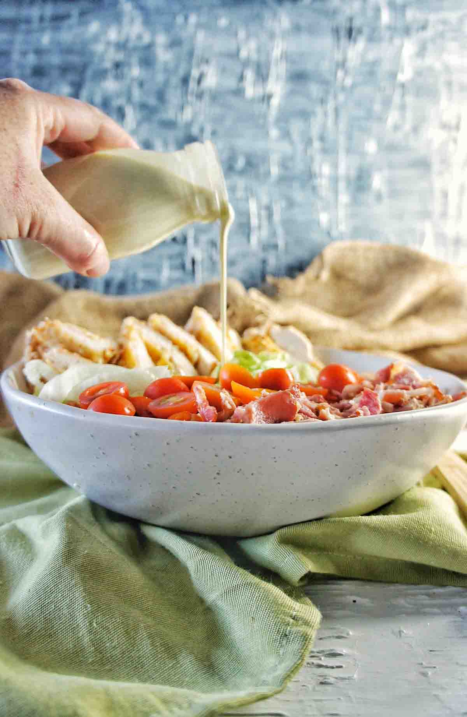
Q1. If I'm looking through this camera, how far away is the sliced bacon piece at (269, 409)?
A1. approx. 20.9 inches

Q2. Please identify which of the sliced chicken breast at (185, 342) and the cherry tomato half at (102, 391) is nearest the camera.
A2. the cherry tomato half

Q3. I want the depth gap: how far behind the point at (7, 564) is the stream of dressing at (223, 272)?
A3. approx. 4.8 inches

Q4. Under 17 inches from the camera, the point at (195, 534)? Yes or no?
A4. no

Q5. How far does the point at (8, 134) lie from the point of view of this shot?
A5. approx. 22.3 inches

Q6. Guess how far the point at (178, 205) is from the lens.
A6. approx. 24.0 inches

